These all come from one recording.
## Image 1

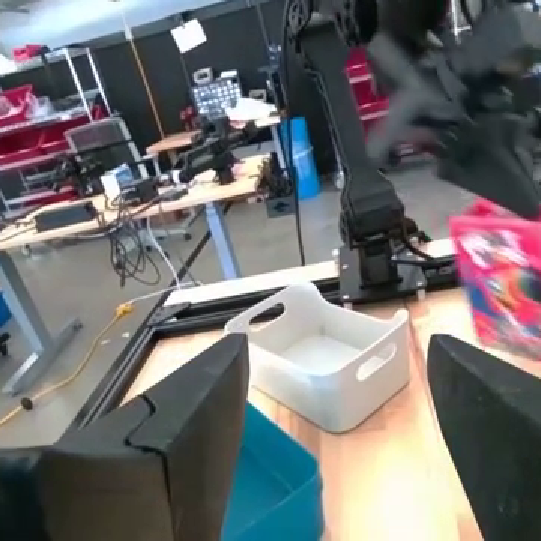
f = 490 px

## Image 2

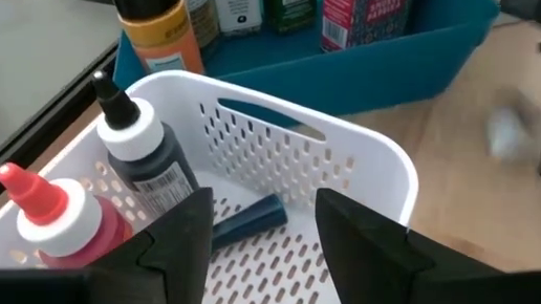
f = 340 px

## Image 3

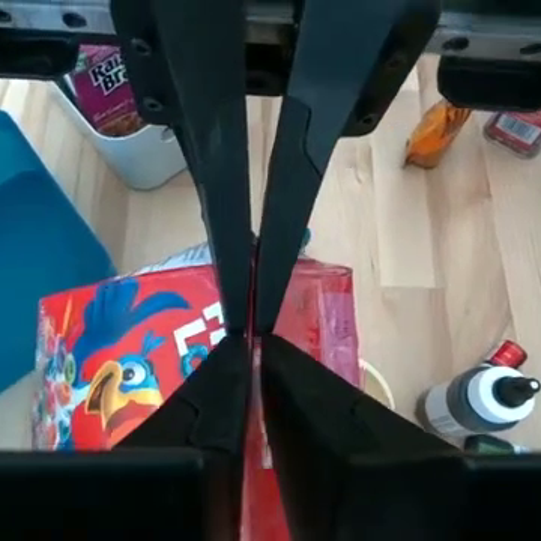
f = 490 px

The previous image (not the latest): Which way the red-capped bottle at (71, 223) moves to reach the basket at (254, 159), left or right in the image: right.
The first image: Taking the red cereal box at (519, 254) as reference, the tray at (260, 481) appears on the left side in the photo.
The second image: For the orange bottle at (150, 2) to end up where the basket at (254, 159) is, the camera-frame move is 7 centimeters right, 10 centimeters down and 1 centimeter back.
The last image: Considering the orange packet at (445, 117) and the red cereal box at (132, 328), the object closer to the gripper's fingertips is the red cereal box.
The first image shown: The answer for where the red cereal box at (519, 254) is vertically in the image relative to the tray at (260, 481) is up.
